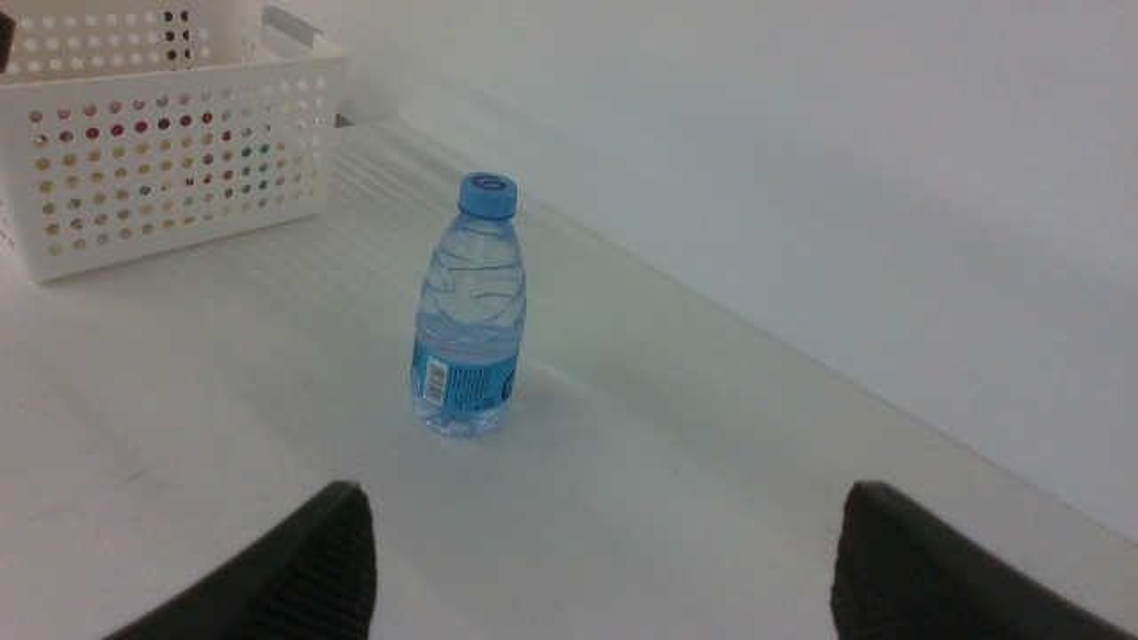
Judging by the image, how wide do you think the bottle at [472, 294] is? I need it in m. Answer: ~0.061 meters
what is distance of the bottle at [472, 294] to the camera
I need it in m. Answer: ~0.442 meters
